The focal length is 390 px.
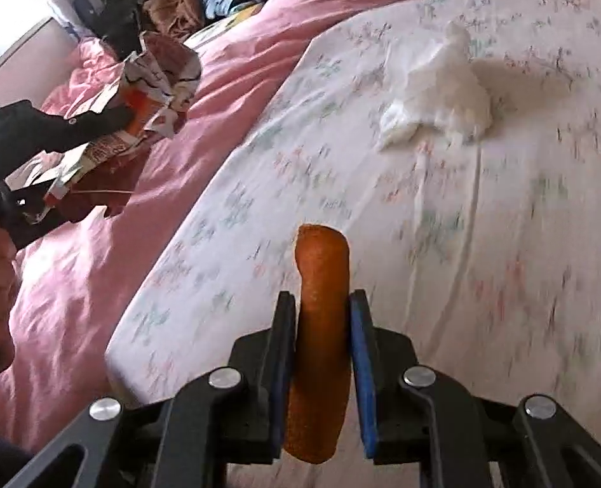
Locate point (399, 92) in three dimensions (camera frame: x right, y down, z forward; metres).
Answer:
(0.074, -0.113, 0.272)

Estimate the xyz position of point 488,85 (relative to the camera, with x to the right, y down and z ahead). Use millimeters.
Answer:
(140, -116, 251)

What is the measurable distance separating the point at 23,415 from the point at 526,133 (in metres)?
0.508

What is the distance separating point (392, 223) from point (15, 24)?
1.684 meters

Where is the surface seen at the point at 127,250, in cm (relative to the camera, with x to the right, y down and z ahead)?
(-17.1, 0.9, 36.1)

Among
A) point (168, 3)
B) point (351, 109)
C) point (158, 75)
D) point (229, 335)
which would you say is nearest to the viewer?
point (158, 75)

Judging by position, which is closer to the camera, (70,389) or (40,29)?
(70,389)

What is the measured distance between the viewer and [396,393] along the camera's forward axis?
0.257 feet

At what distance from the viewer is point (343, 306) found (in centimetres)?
11.9

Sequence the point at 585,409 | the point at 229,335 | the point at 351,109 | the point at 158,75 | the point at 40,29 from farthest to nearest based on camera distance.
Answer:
the point at 40,29 > the point at 351,109 > the point at 229,335 > the point at 158,75 > the point at 585,409

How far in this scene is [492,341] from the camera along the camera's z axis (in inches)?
5.99

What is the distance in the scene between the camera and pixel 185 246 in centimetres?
32.4

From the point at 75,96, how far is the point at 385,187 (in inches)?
49.05

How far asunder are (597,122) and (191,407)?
25.0cm

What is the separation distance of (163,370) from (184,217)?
164mm

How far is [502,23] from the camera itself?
0.286 m

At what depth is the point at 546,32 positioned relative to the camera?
24.7cm

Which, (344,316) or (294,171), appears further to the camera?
(294,171)

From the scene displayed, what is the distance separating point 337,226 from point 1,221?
0.212 m

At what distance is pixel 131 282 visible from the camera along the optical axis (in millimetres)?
349

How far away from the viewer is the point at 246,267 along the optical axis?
0.882 ft

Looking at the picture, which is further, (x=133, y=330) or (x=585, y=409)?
(x=133, y=330)

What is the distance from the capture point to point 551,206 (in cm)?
17.1
